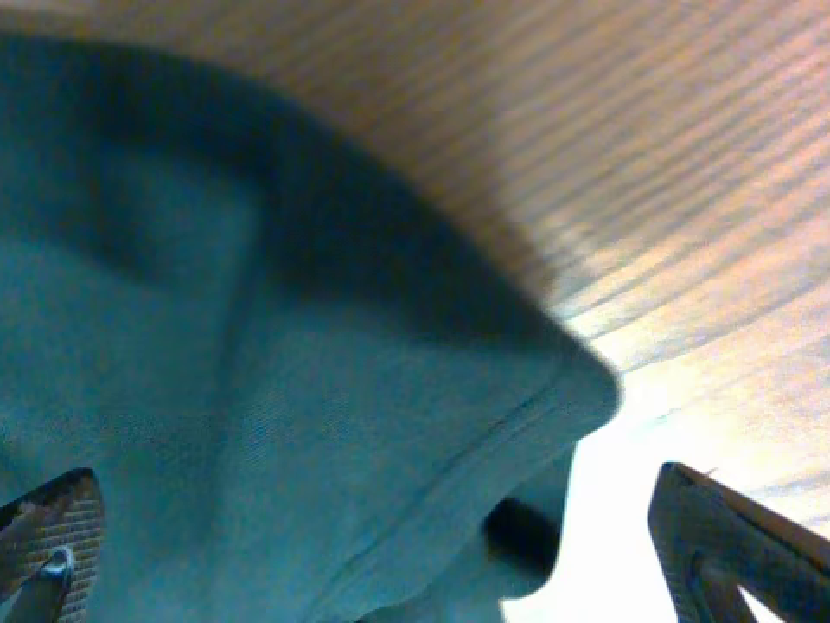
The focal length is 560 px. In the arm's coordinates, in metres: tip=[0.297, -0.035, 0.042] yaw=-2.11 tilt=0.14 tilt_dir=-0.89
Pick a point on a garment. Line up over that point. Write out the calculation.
Garment: pixel (153, 296)
Where the gripper would land: (363, 395)
Error right in the picture ≈ -0.053 m
Error up in the picture ≈ 0.023 m
Picture right, in the arm's axes = (cos(yaw), sin(yaw)) = (cos(-2.11), sin(-2.11)) = (-0.513, -0.858)
Picture up, in the arm's axes = (-sin(yaw), cos(yaw)) = (0.858, -0.513)
Move = error right × picture right + error up × picture up = -0.053 × (-0.513, -0.858) + 0.023 × (0.858, -0.513) = (0.047, 0.034) m
New position = tip + move = (0.297, -0.035) + (0.047, 0.034) = (0.344, -0.001) m
Length of the move = √(0.047² + 0.034²) = 0.058 m
Lined up before the move (within 0.02 m)? 0.058 ≥ 0.02, so no
